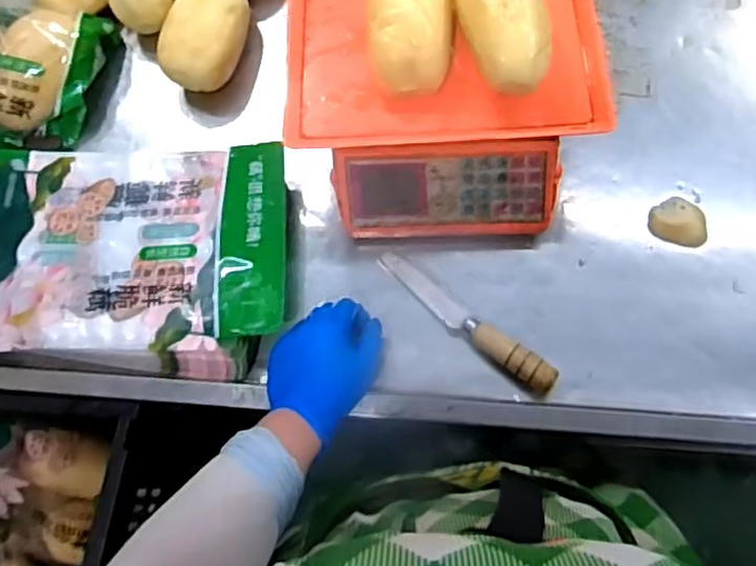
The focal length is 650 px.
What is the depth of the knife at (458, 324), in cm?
62.3
